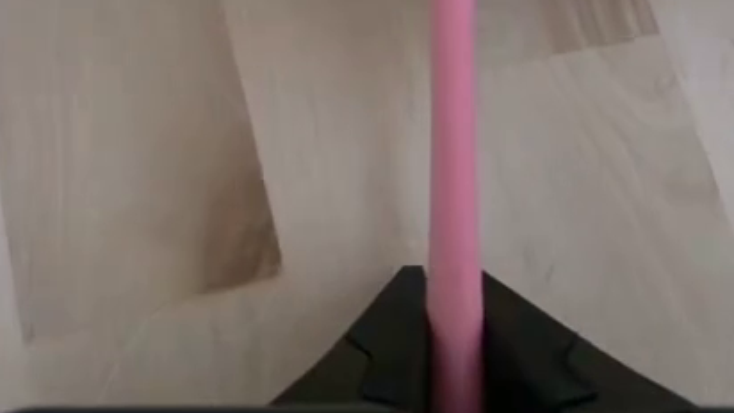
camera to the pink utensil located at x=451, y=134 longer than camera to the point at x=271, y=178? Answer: Nope.
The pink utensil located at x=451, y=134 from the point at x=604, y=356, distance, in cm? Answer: My estimate is 3.6 centimeters.
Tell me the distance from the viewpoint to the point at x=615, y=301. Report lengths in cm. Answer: Roughly 12.3 centimeters.
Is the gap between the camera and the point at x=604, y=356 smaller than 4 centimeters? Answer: Nope.
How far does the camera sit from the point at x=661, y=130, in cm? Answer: Around 13.2 centimeters.
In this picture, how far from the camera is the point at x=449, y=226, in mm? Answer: 82 millimeters.
